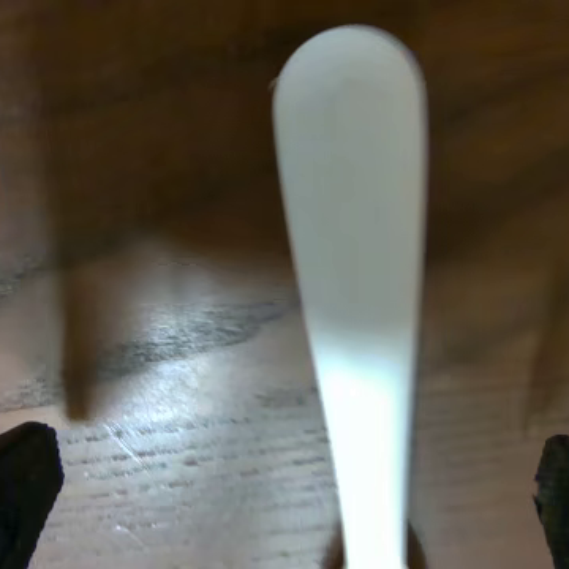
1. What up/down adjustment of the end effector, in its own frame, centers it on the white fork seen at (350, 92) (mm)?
up: 65
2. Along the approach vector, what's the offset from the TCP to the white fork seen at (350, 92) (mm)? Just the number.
12
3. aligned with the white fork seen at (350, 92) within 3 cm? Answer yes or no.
No
